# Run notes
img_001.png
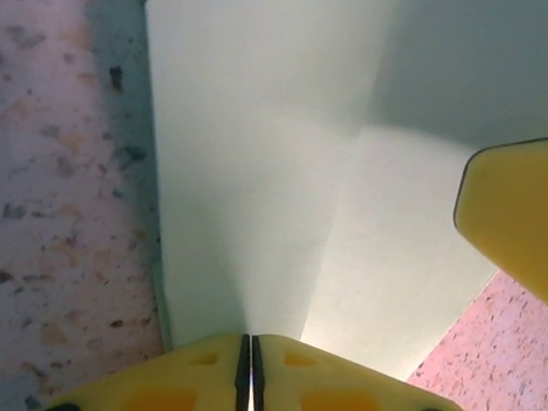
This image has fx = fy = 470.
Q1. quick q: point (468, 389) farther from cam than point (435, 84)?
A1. Yes.

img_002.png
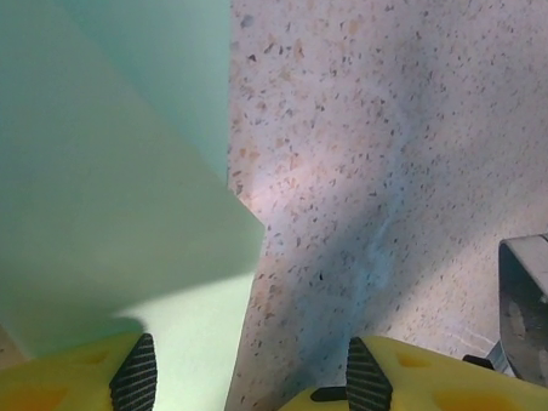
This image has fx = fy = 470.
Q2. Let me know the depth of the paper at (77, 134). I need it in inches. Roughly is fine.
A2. The camera is 3 inches from the paper at (77, 134).

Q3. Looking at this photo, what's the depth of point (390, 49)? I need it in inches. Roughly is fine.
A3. Depth: 6 inches.

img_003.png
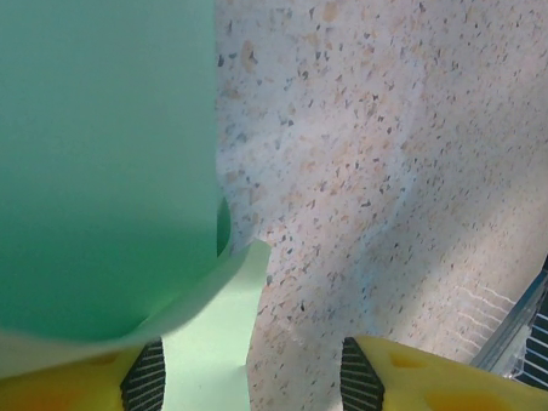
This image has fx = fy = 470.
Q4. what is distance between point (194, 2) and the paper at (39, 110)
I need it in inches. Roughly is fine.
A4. About 1 inch, straight-line.

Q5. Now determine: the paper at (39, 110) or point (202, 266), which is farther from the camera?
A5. Point (202, 266), it's more distant.

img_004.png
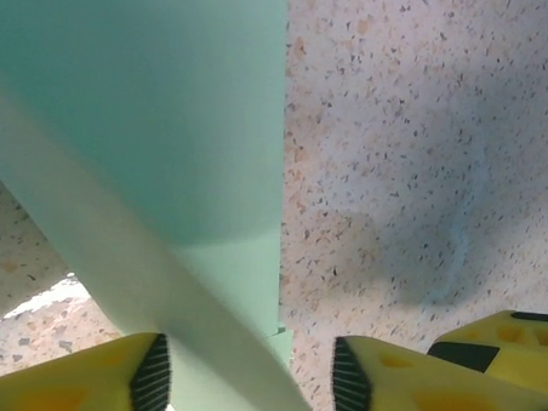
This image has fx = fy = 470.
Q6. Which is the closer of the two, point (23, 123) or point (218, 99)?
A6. I'd say point (23, 123).

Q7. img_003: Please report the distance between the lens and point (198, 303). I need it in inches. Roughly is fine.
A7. I'd say 4 inches.

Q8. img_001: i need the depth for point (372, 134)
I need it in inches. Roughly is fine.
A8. 4 inches.

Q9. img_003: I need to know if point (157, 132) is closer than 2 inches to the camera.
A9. No.

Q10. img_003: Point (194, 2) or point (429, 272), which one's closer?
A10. Should be point (194, 2).

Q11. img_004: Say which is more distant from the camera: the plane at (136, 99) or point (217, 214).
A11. I think point (217, 214).

